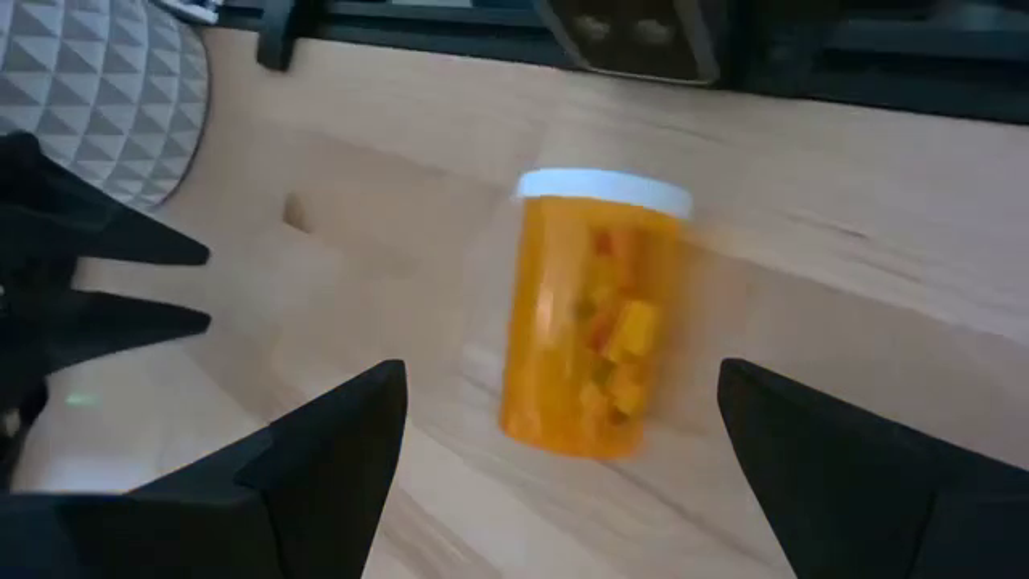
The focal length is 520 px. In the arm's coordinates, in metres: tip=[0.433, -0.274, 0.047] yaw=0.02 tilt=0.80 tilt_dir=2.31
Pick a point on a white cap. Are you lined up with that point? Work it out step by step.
White cap: pixel (672, 200)
Going straight down, the gripper lands at: (607, 387)
Error right in the picture ≈ 0.016 m
Error up in the picture ≈ 0.048 m
Picture right, in the arm's axes = (cos(yaw), sin(yaw)) = (cos(0.02), sin(0.02)) = (1.000, 0.020)
Picture up, in the arm's axes = (-sin(yaw), cos(yaw)) = (-0.020, 1.000)
Move = error right × picture right + error up × picture up = 0.016 × (1.000, 0.020) + 0.048 × (-0.020, 1.000) = (0.015, 0.048) m
Goal = tip + move = (0.433, -0.274) + (0.015, 0.048) = (0.448, -0.226) m
Distance to move = √(0.015² + 0.048²) = 0.050 m
Lined up (within 0.02 m)? 0.050 ≥ 0.02, so no
